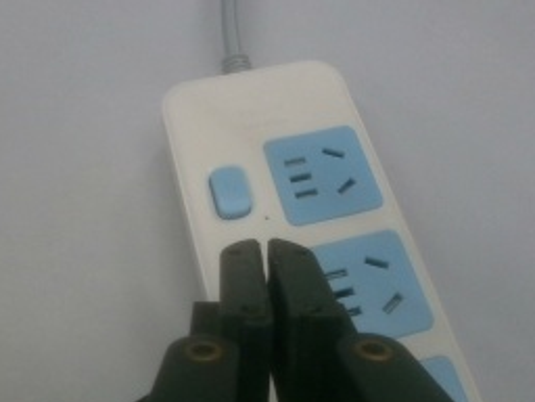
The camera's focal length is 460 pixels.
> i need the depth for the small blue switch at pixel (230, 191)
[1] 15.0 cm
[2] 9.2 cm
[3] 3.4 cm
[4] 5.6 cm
[1] 15.0 cm
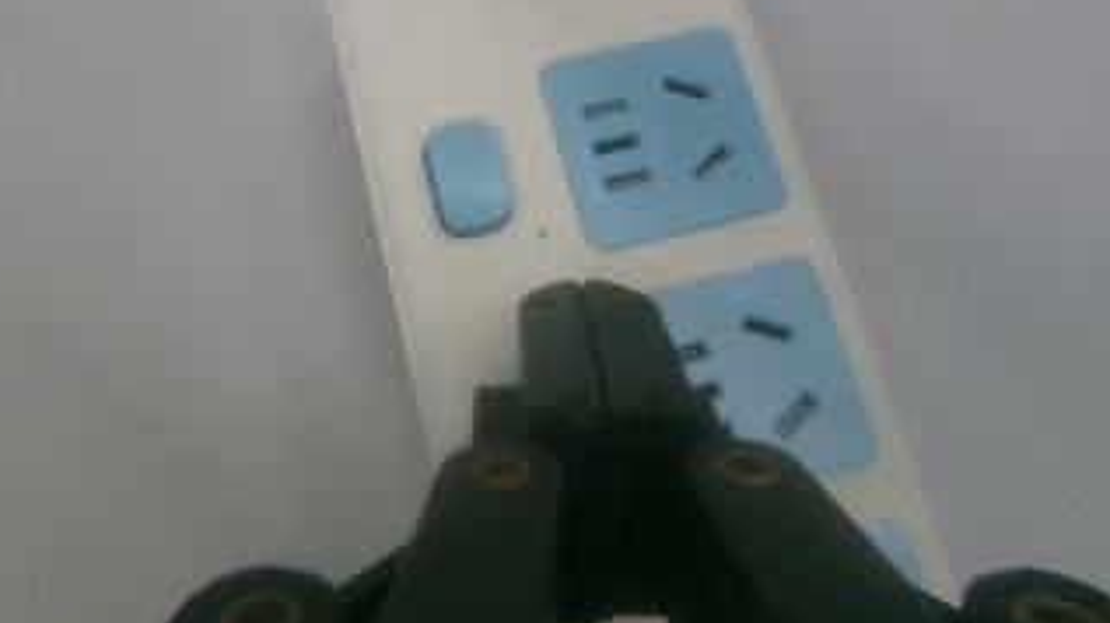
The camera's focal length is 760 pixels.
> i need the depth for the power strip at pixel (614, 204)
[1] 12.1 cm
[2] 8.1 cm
[1] 12.1 cm
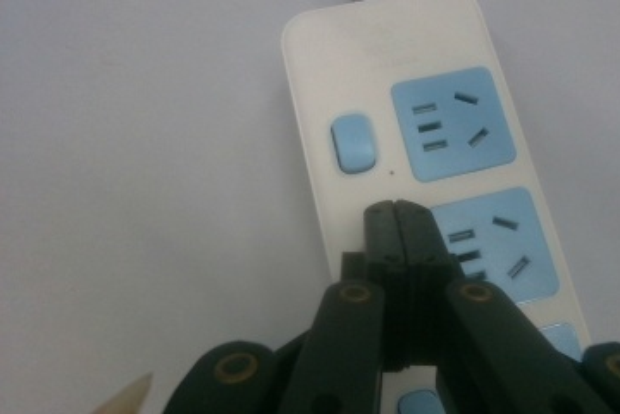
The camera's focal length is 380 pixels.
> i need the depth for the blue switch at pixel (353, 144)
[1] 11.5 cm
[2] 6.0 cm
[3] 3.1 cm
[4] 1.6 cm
[1] 11.5 cm
